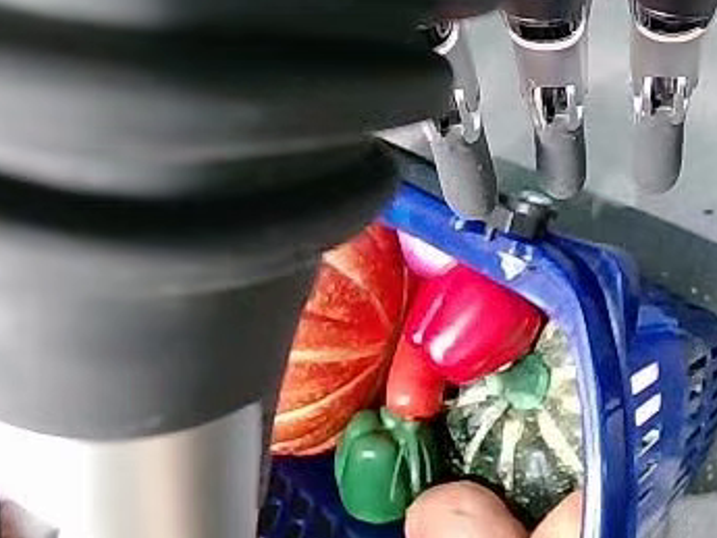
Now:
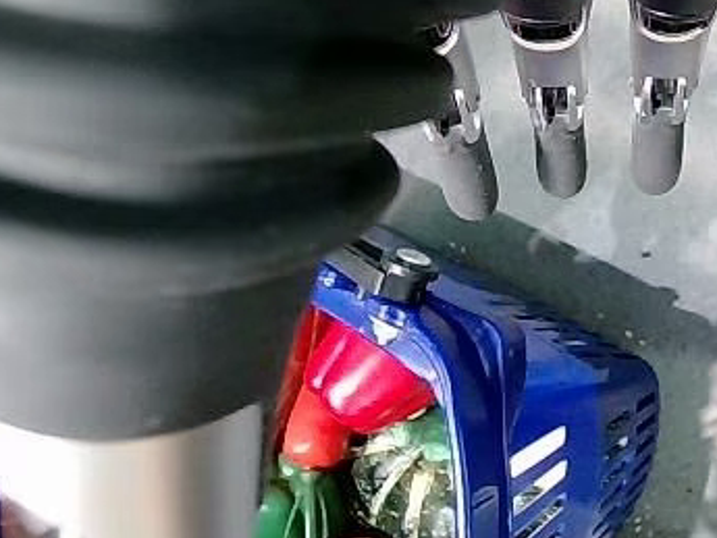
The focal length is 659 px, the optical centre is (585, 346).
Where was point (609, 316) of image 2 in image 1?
[674, 274]
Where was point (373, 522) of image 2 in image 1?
[467, 469]
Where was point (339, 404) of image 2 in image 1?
[440, 355]
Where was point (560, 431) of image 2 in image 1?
[653, 366]
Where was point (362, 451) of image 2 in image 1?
[454, 404]
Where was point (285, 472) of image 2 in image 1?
[387, 423]
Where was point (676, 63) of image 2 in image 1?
on the gripper
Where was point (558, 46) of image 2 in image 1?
on the gripper
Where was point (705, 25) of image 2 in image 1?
on the gripper
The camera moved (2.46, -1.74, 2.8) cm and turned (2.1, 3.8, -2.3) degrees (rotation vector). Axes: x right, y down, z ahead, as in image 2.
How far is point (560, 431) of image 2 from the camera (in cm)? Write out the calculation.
In image 1: (653, 366)
Lens distortion: small
With the camera's turn undone = (653, 366) rotated by (-2.1, -3.8, 2.3) degrees = (608, 392)
Disparity in x = 608 - 560 = 48 px
Pixels from centre = 608 - 585 = 23 px
Depth = (focal length × move right - pixels from centre × move ahead) / disparity = (659 × 2.46 - 23 × 2.8) / 48 = (1621.14 - 64.4) / 48 = 1556.74 / 48 = 32.4 cm
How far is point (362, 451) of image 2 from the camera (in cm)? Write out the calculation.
In image 1: (454, 404)
Lens distortion: small
With the camera's turn undone = (454, 404) rotated by (-2.1, -3.8, 2.3) degrees = (405, 423)
Disparity in x = 405 - 362 = 43 px
Pixels from centre = 405 - 585 = -180 px
Depth = (focal length × move right - pixels from centre × move ahead) / disparity = (659 × 2.46 - (-180) × 2.8) / 43 = (1621.14 - (-504)) / 43 = 2125.14 / 43 = 49.4 cm
